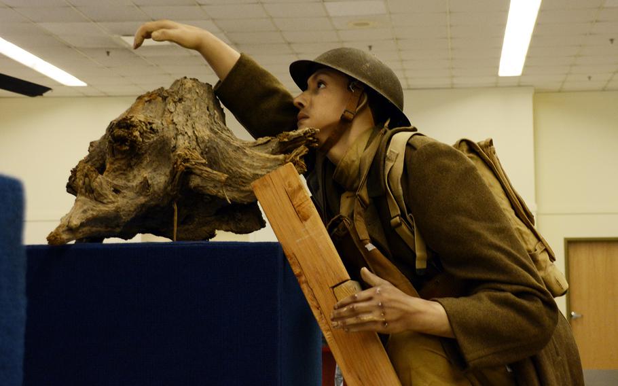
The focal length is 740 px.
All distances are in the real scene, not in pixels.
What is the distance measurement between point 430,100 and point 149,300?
11.2 meters

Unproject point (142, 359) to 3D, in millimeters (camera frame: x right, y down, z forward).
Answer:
(-355, 355, 1574)

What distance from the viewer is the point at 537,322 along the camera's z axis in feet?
5.32

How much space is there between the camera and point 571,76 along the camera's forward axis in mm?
11477

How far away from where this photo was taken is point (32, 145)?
1351 centimetres

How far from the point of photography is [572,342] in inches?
73.3

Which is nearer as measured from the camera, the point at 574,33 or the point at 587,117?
the point at 574,33

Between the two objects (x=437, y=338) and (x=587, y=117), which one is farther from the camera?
(x=587, y=117)

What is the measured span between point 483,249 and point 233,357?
0.59 meters

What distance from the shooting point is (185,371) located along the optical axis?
155cm

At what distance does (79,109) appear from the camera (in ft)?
43.7

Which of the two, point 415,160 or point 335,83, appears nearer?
point 415,160

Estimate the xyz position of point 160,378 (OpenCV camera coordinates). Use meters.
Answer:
(-0.31, 0.39, 1.56)

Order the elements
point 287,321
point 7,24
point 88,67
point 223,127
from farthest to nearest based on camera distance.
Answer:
1. point 88,67
2. point 7,24
3. point 223,127
4. point 287,321

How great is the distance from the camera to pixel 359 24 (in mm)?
9078

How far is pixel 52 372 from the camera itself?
1.62 m

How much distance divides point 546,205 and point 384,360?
11.3m

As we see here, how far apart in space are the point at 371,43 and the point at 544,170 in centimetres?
430

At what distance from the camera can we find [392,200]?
172 centimetres

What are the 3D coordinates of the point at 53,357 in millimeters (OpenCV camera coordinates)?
(-563, 363, 1619)

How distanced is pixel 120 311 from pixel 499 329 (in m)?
0.82

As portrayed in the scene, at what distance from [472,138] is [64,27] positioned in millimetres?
6301

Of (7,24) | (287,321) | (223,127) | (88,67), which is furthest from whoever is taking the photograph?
(88,67)
